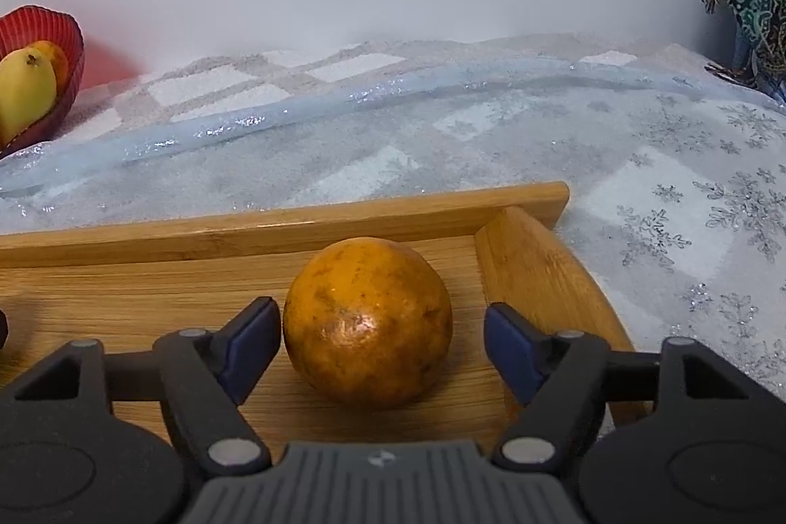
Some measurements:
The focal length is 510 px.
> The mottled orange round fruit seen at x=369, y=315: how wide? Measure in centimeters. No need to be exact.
I'd say 5cm.
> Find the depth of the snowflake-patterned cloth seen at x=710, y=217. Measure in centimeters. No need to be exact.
22cm.
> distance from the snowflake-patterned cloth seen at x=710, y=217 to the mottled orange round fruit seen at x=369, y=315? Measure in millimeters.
It comes to 198mm.
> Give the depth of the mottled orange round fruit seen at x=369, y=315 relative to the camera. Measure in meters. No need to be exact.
Somewhere near 0.13m.
